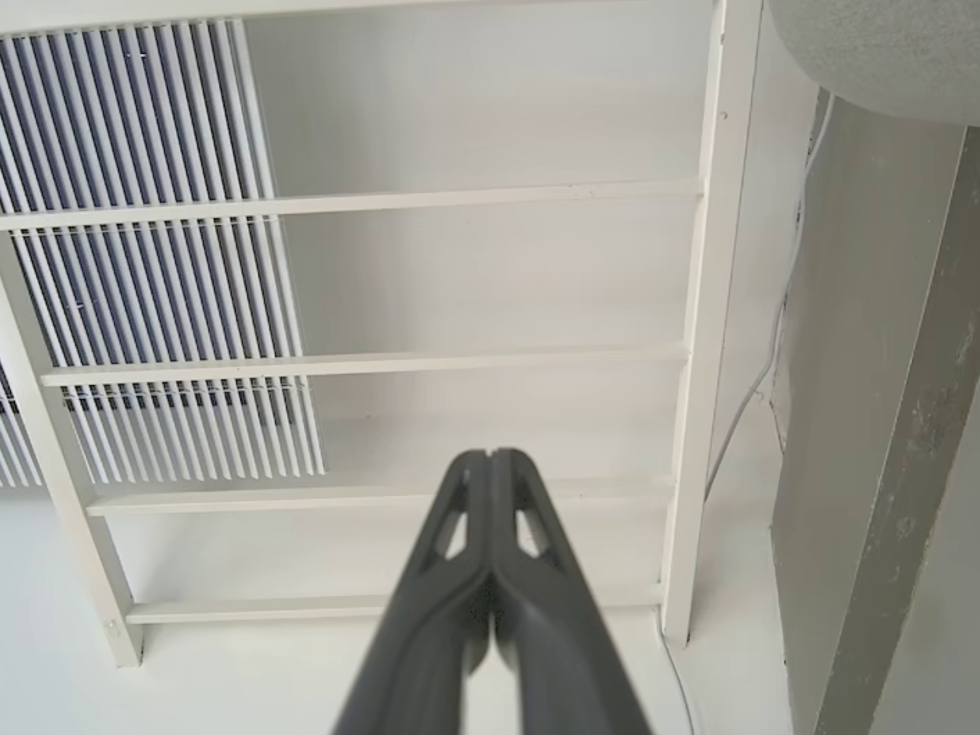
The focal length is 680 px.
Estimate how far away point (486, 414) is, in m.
1.111
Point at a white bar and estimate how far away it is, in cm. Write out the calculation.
Position in the image: (610, 353)
Endpoints: (40, 377), (684, 350)
Size in pixels = √((684 − 40)² + (377 − 350)²) = 645 px
Real size ≈ 80.0 cm
Distance = focal length × real size ÷ size in pixels = 680 × 80.0 ÷ 645 = 84.3 cm
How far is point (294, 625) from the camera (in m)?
1.029
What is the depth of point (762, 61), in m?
0.852
